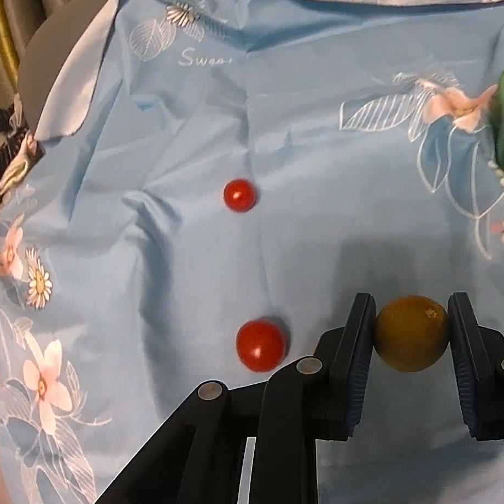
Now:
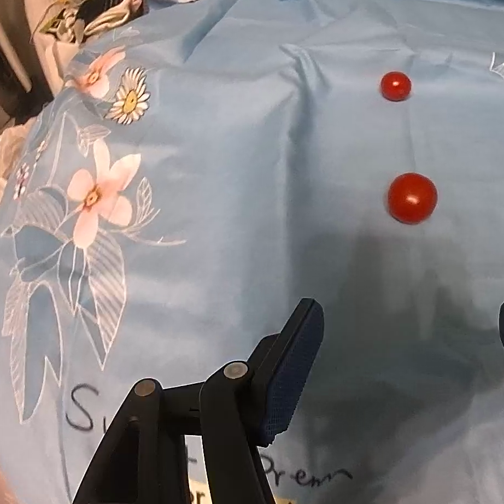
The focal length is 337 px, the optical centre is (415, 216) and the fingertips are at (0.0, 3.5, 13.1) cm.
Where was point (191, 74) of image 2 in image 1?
[70, 247]
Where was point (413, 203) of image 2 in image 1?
[257, 355]
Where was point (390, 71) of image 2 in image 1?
[228, 182]
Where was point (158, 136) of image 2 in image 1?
[65, 317]
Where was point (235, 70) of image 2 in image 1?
[99, 234]
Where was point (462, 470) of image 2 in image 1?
out of view
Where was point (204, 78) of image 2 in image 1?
[78, 250]
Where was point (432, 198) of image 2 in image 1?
[281, 339]
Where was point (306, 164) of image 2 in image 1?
[168, 331]
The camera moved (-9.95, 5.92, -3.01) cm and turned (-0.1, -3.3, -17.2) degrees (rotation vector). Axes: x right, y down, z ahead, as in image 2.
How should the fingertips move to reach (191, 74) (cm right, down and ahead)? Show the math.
Same point in image 1: (70, 247)
Lens distortion: too large to triangulate
Depth ≈ 22.5 cm
Right of the camera ≈ -19.4 cm
Down from the camera ≈ -12.2 cm
Offset = (right, down, depth) - fingertips = (-19.4, -12.2, 22.5) - (0.0, 3.5, 13.1) = (-19.4, -15.7, 9.4) cm
Between the fingers? no
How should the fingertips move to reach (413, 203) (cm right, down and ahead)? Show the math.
Same point in image 1: (257, 355)
Lens distortion: too large to triangulate
Depth ≈ 20.1 cm
Right of the camera = (x - centre x) * depth / focal length = (413 - 415) * 20.1 / 337 = -0.1 cm
Down from the camera = (y - centre y) * depth / focal length = (203 - 216) * 20.1 / 337 = -0.8 cm
Offset = (right, down, depth) - fingertips = (-0.1, -0.8, 20.1) - (0.0, 3.5, 13.1) = (-0.1, -4.3, 7.0) cm
Between the fingers? no
